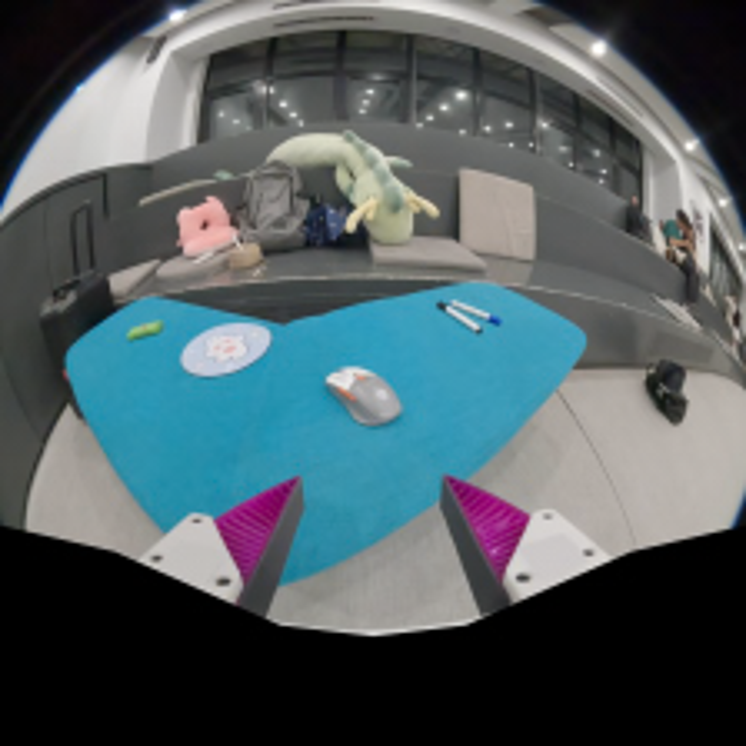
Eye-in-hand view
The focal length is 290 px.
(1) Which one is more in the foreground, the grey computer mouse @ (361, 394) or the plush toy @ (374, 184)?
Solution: The grey computer mouse
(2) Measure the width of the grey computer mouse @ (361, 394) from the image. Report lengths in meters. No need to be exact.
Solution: 0.06 meters
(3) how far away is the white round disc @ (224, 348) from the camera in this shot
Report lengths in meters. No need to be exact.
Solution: 0.54 meters
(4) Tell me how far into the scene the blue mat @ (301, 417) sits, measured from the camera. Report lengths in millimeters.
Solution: 399 millimeters
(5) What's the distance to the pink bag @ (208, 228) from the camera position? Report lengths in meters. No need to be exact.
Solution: 1.16 meters
